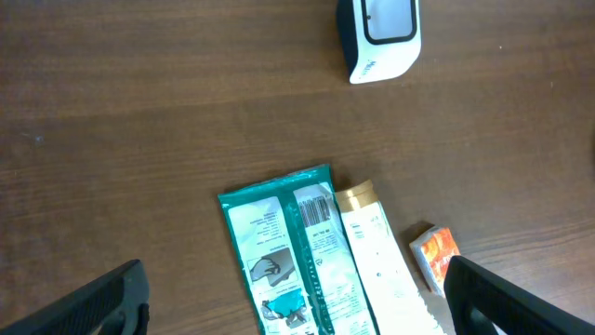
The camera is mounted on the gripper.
> Give the position of the barcode in the camera frame (x forward, y right, z up), in centimeters.
(37.2, 1.9, -5.2)
> What is the 3D position of the pale green packet relative to the camera, given as x, y, z in centimeters with axes x forward, y right, z up?
(35.0, 0.9, -14.7)
